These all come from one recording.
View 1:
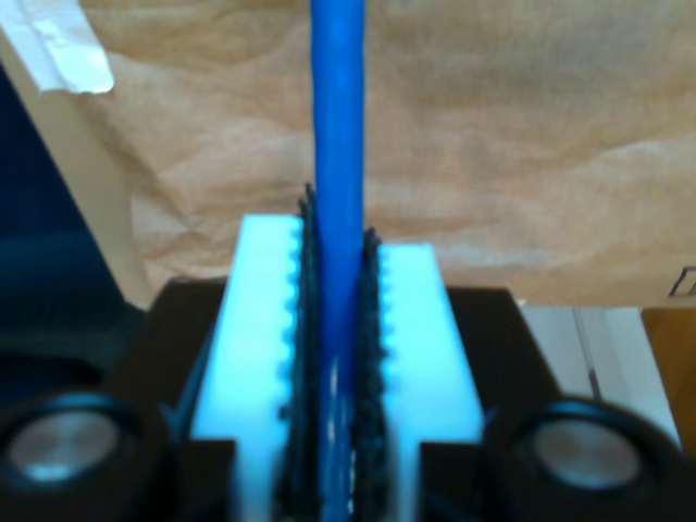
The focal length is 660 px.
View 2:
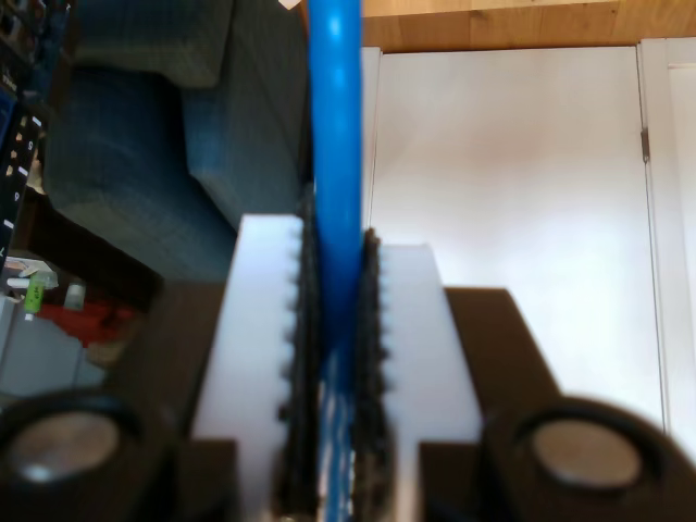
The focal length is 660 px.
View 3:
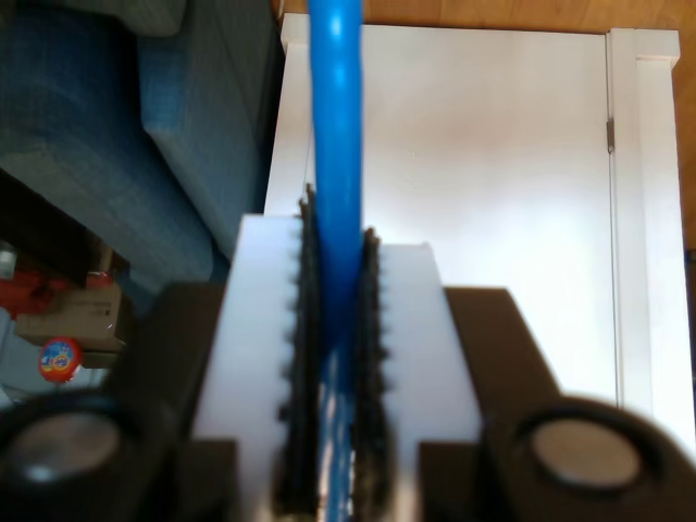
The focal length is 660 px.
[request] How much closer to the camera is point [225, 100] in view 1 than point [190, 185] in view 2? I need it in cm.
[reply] 91.7 cm
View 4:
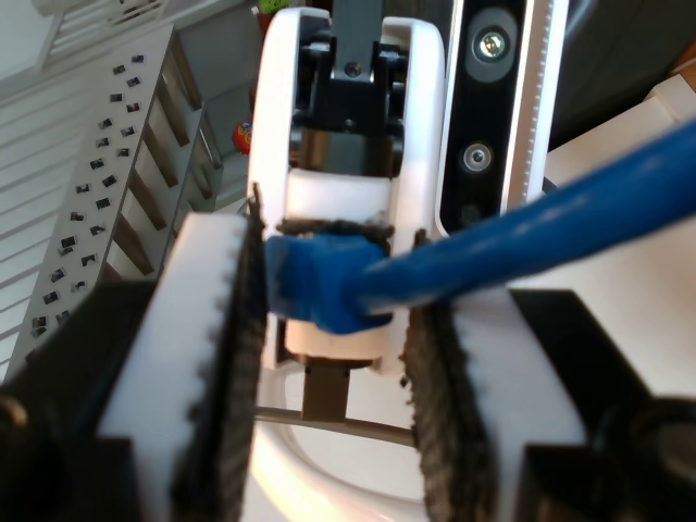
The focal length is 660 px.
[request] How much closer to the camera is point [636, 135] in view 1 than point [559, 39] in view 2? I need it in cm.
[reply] 161.9 cm
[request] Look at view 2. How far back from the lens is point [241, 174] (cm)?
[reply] About 134.8 cm
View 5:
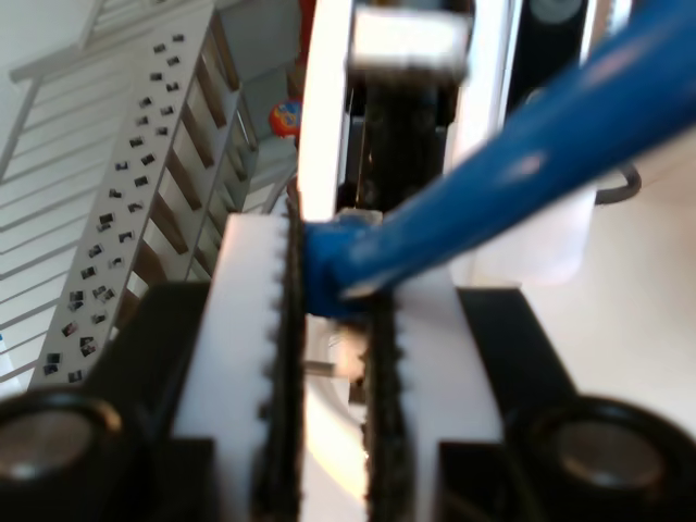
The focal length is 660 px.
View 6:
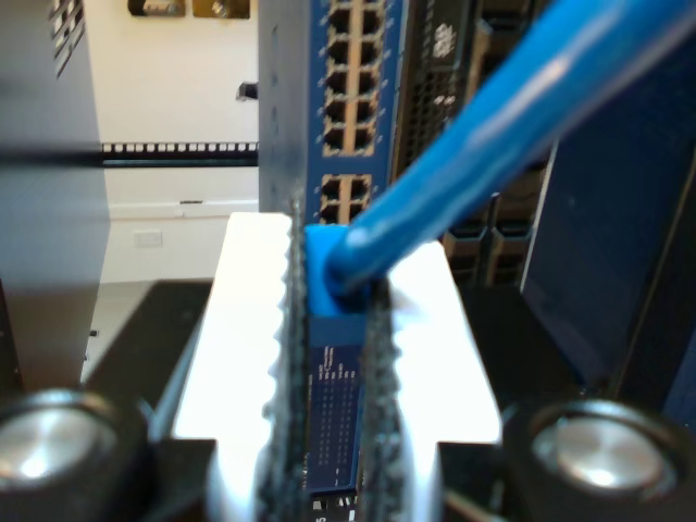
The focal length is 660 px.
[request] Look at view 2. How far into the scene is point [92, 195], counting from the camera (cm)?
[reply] About 103.2 cm
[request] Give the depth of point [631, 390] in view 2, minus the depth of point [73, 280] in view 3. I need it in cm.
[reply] -150.5 cm
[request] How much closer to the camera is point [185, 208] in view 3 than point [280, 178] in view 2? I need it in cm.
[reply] 23.6 cm
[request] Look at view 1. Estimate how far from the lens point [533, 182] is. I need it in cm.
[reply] About 39.8 cm
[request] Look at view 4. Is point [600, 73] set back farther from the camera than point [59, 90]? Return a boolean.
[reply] False
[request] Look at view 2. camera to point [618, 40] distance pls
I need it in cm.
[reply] About 197.0 cm
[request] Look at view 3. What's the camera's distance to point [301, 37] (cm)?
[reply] About 202.1 cm
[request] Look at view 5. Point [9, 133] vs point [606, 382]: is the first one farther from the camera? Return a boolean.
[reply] True
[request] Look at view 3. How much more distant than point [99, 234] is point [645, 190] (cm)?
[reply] About 52.8 cm
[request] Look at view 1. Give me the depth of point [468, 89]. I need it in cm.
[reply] About 35.2 cm
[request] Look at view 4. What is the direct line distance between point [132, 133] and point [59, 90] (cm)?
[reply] About 38.7 cm
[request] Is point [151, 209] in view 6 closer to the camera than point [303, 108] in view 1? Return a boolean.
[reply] False
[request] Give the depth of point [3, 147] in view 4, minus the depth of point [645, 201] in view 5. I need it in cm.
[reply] 150.0 cm
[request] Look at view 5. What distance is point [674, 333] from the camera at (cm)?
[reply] About 162.3 cm
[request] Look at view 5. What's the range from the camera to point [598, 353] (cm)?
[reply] About 163.4 cm
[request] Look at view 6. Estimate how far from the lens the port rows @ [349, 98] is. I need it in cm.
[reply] About 34.1 cm
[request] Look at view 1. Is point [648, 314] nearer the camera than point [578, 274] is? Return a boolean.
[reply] False
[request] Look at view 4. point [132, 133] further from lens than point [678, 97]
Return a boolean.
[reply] True
